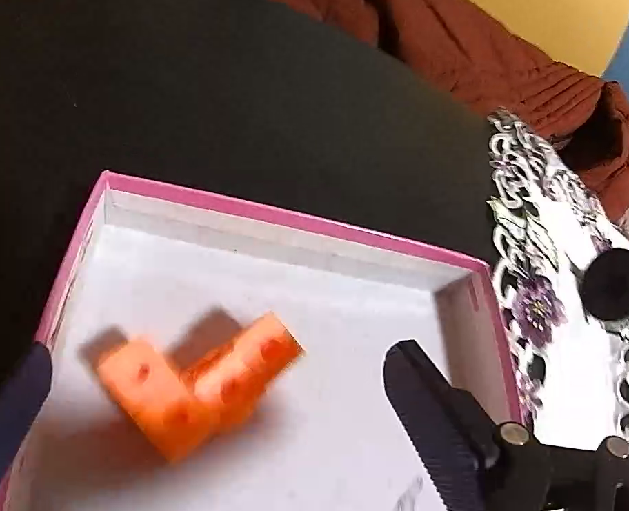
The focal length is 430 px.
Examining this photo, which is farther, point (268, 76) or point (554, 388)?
point (268, 76)

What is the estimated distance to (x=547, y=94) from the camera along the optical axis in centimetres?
61.8

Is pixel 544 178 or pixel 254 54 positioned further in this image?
pixel 544 178

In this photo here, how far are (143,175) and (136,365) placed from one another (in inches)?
3.95

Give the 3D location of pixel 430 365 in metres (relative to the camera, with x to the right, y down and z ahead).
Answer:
(0.030, 0.028, 0.103)

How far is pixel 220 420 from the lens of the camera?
12.5 cm

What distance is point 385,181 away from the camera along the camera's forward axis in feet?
0.839

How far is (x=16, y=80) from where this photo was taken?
181 mm

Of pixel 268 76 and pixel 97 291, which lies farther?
pixel 268 76

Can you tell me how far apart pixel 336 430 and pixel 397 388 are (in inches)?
2.42

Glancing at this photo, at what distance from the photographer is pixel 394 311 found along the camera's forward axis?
205 mm

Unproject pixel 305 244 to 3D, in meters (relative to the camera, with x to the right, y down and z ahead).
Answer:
(-0.004, -0.005, 0.185)

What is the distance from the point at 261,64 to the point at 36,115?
15.9 cm

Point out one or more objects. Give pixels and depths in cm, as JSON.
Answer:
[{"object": "orange block", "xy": [196, 387], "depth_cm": 12.7}, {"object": "pink box", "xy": [275, 214], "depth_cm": 17.3}]

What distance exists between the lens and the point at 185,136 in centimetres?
20.9

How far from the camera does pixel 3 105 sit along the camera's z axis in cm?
16.9

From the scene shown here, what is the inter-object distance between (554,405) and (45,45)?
1.281 ft

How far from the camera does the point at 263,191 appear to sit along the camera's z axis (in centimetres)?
21.1
